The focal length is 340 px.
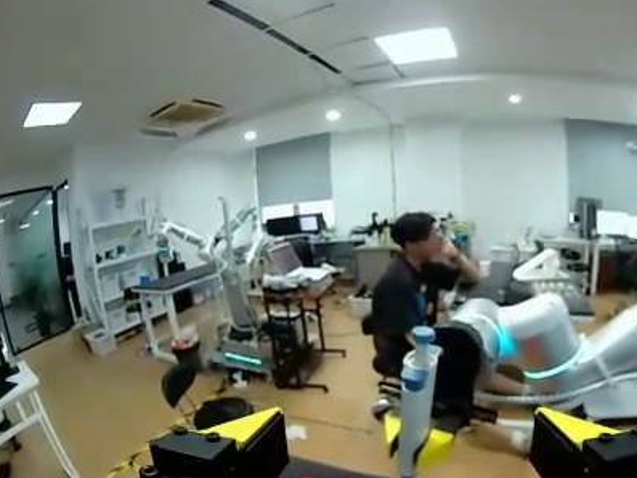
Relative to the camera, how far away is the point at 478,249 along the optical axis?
182.93 inches

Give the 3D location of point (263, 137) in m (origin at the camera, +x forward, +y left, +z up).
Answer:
(5.522, 0.971, 1.703)

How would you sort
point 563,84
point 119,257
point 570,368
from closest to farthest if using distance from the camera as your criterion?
point 570,368 → point 563,84 → point 119,257

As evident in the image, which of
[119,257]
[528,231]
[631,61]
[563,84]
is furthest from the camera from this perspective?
[119,257]

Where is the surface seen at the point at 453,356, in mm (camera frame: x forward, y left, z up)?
(323, -140, -124)

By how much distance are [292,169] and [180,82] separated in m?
3.348

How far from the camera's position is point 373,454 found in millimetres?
1503

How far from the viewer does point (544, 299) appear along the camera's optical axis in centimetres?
39.3

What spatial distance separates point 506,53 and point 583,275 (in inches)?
114.43

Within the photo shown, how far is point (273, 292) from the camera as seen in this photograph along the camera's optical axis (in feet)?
7.257

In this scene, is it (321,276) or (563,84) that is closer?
(321,276)

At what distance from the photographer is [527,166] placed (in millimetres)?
4203

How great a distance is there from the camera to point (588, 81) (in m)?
2.335

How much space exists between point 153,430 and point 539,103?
203.03 inches

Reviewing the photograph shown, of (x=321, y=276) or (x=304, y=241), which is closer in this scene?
(x=321, y=276)

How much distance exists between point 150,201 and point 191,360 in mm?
2877

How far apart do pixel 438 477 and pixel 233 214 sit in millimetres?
5519

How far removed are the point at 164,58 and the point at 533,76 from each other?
10.899ft

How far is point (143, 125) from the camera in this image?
3.795m

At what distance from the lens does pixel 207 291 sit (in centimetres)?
538.1

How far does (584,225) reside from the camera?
12.041 ft

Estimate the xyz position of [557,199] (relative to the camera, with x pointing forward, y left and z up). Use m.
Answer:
(4.043, -3.382, 0.696)
